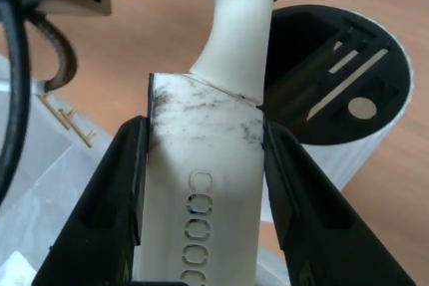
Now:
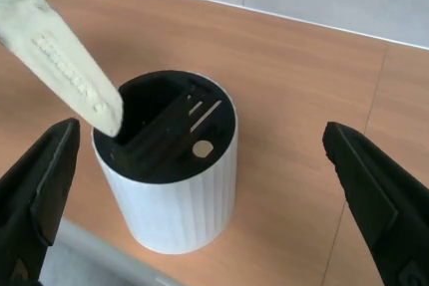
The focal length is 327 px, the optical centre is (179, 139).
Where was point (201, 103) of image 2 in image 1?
[355, 52]
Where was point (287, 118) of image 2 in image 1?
[420, 84]
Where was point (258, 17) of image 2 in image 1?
out of view
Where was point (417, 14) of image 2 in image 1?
out of view
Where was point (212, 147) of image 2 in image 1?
[375, 108]
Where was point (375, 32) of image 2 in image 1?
out of view
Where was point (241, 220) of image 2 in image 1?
[353, 197]
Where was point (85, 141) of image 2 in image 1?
hidden
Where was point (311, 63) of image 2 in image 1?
out of view
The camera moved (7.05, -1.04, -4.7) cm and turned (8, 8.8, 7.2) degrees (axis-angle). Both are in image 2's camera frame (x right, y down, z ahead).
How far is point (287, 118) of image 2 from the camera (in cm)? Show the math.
Match in image 1: (420, 84)
Lens distortion: small
With the camera's turn undone = (420, 84) rotated by (-8, -8.8, -7.2) degrees = (342, 109)
Shift in x = 342 - 287 = 55 px
Pixels from centre = 342 - 179 = 163 px
Depth = (focal length * move right - pixels from centre * move ahead) / shift = (327 * 7.05 - 163 * (-4.7)) / 55 = (2305.35 - (-766.1)) / 55 = 3071.45 / 55 = 55.8 cm
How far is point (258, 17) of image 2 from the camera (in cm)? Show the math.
Match in image 1: out of view, so can't triangulate
Estimated depth ≈ 68.9 cm
